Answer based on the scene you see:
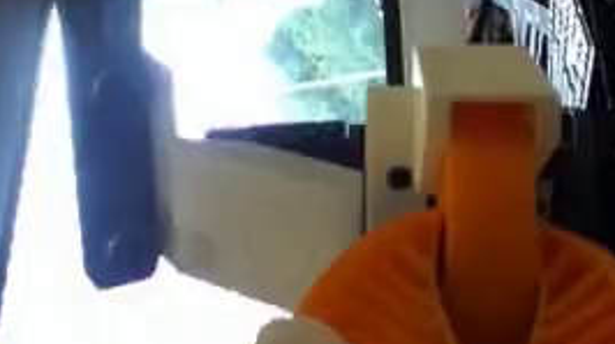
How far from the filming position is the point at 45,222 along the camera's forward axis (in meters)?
2.696

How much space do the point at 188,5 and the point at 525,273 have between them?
10.300ft

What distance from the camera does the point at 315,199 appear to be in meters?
0.317

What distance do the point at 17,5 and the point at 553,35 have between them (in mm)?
2497

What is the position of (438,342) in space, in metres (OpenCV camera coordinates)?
(0.021, 0.027, 0.132)

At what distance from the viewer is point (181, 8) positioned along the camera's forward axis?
10.478ft

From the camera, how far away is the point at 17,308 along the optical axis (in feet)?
8.484

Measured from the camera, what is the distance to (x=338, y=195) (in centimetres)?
31.2

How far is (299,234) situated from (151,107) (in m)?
0.073

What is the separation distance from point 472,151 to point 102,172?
20.5 centimetres

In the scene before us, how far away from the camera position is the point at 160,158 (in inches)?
13.35

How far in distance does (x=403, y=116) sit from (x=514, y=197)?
0.449 ft

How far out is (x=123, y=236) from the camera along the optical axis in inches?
13.56

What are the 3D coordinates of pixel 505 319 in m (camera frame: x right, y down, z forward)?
(0.034, 0.026, 0.144)

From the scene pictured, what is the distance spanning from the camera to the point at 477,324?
14.4 cm

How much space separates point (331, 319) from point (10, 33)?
3000 millimetres

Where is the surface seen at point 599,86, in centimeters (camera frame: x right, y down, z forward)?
(25.6, -7.6, 71.6)

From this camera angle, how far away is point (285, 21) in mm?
3109
